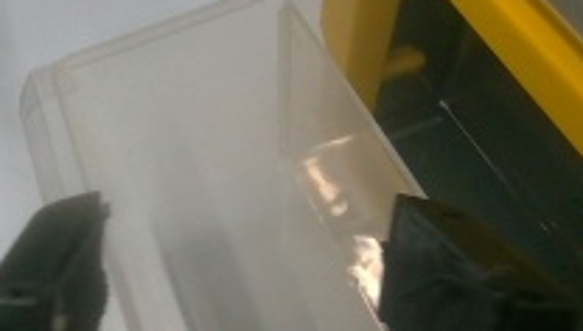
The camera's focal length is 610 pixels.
1. What's the camera's distance to the spot at pixel (149, 253)? Roughly is fine.
The spot at pixel (149, 253) appears at a camera distance of 24 cm.
2. What's the camera's distance to the spot at pixel (88, 251)? Roughly is fine.
The spot at pixel (88, 251) appears at a camera distance of 8 cm.
3. What's the camera's distance to the spot at pixel (553, 206)? Roughly is fine.
The spot at pixel (553, 206) appears at a camera distance of 21 cm.
